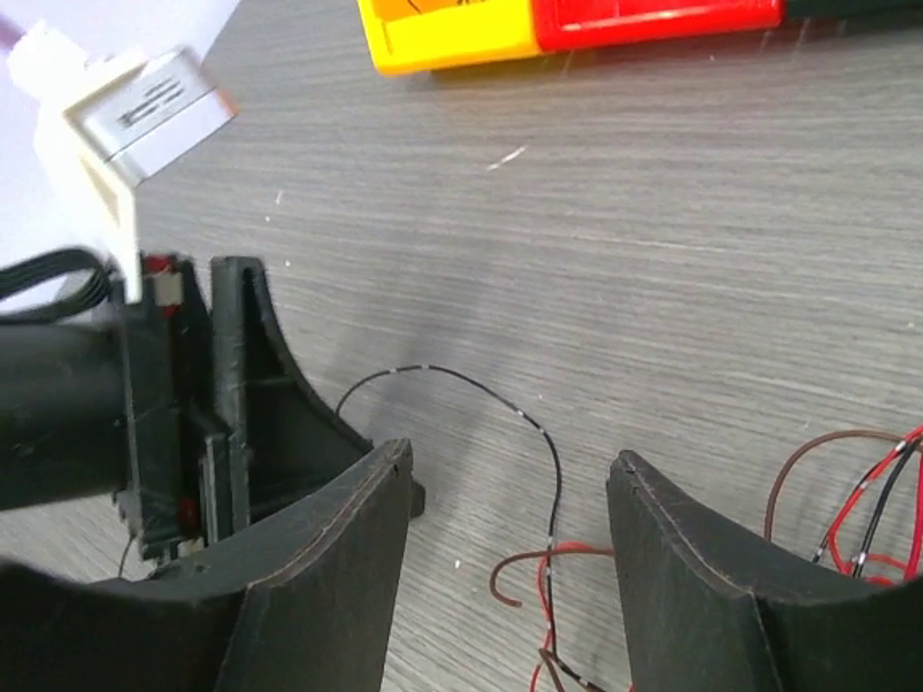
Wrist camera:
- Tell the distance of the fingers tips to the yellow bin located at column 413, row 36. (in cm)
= 30.9
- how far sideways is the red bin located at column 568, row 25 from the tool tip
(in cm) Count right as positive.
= 2.6
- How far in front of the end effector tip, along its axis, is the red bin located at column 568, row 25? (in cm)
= 25.0
